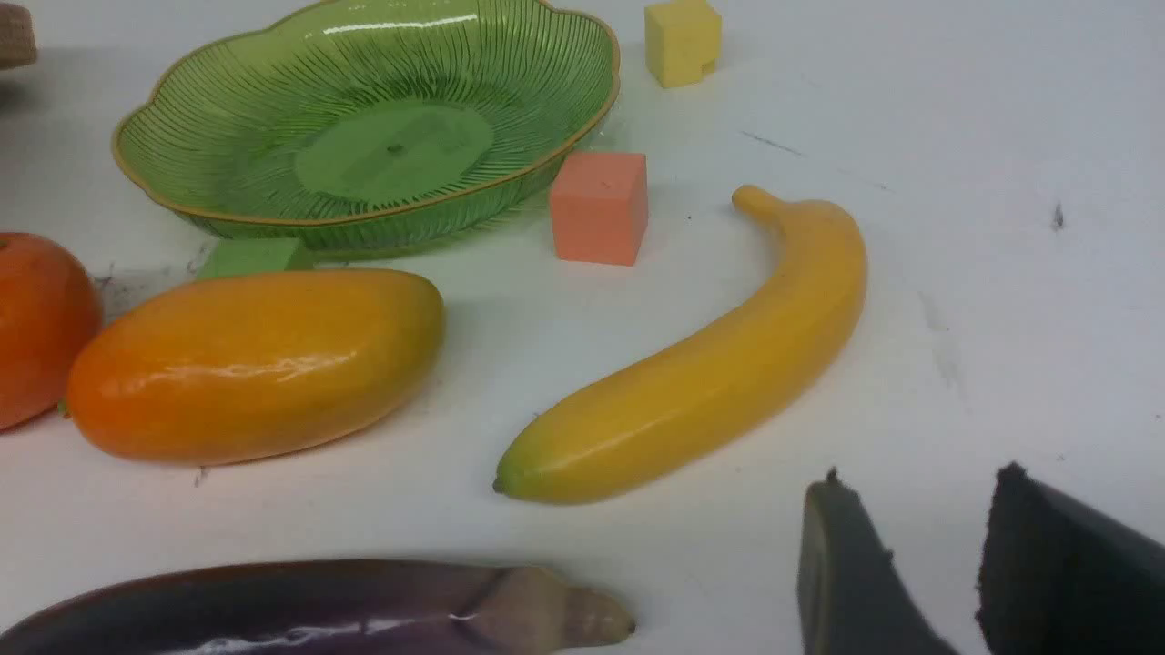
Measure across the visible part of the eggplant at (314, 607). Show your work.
Real size ≈ 15.1 cm
Endpoints: (50, 607), (623, 607)
Apparent size = 623 − 50 = 573 px
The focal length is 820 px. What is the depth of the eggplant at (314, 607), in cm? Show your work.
Depth = focal length × real size ÷ apparent size = 820 × 15.1 ÷ 573 = 21.6 cm
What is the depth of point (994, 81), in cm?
44.9
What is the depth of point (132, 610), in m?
0.210
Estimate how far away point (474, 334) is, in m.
0.331
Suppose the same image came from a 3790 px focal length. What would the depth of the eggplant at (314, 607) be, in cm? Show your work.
Depth = focal length × real size ÷ apparent size = 3790 × 15.1 ÷ 573 = 99.9 cm
